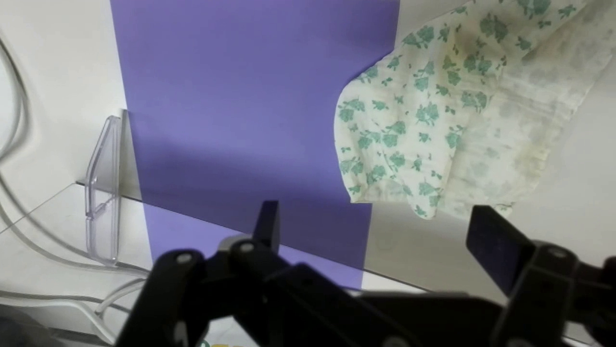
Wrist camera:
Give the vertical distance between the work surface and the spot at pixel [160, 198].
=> Its height is 0.0 centimeters.
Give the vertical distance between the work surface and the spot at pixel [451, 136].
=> It's 5.7 centimeters up.
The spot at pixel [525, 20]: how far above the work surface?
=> Its height is 1.6 centimeters.
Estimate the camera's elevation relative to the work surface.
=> The camera is at 34.3 centimeters.
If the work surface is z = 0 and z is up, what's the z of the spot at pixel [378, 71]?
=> It's 2.2 centimeters up.
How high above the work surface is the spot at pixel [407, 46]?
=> Its height is 1.6 centimeters.
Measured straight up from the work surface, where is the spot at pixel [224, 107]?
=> Its height is 0.0 centimeters.
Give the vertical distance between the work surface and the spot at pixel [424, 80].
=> It's 2.5 centimeters up.
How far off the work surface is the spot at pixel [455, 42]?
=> Its height is 2.2 centimeters.
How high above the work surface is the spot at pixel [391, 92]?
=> It's 3.0 centimeters up.
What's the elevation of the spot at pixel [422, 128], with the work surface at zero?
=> It's 3.7 centimeters up.
